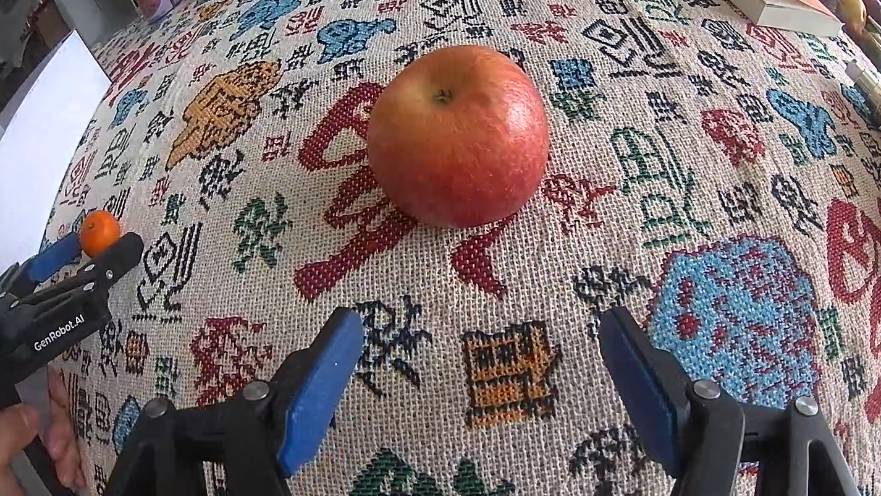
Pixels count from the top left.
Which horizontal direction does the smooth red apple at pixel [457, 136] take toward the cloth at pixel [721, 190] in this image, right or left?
right

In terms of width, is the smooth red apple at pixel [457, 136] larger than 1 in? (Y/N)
Y

